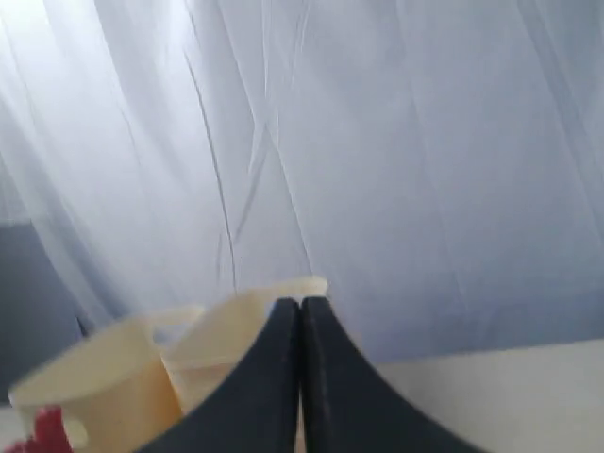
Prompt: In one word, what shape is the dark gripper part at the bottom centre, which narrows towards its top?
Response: Tapered

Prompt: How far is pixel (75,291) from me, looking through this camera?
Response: 45.2 inches

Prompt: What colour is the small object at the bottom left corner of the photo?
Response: Red or pinkish red

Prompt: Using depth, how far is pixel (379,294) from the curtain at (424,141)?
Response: 11.0 inches

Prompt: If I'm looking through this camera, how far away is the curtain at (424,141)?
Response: 29.7 inches

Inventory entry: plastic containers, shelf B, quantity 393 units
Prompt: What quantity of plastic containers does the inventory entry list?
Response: The entry lists 393 units of plastic containers.

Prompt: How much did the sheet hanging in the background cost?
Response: Can't tell from the photo

